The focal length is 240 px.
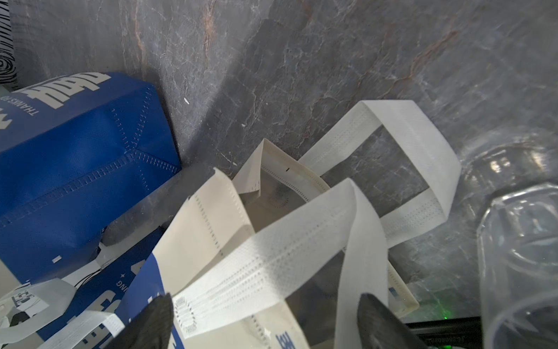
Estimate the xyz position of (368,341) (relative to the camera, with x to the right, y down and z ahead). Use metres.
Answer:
(0.032, 0.057, 0.089)

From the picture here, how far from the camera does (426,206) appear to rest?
0.20 m

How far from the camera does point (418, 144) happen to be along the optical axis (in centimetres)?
17.3

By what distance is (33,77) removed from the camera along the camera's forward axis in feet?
1.47

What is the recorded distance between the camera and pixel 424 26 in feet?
0.50

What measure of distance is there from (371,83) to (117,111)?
243 mm

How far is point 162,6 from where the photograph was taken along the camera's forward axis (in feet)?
0.78

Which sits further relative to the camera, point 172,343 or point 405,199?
point 405,199

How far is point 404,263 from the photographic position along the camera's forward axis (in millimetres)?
224

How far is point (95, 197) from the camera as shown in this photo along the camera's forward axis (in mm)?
236

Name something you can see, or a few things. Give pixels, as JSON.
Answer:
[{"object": "clear cup", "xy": [537, 271]}]

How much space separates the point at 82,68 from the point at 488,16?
0.48 metres

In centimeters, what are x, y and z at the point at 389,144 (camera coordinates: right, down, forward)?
(8.6, -2.2, 19.0)

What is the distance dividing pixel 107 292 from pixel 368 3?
1.413 feet

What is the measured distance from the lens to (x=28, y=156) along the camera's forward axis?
181 mm

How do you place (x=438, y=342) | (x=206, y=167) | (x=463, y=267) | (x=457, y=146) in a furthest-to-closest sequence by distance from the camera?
(x=206, y=167)
(x=438, y=342)
(x=463, y=267)
(x=457, y=146)

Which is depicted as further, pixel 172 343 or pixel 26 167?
pixel 26 167

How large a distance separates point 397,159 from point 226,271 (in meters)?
0.16
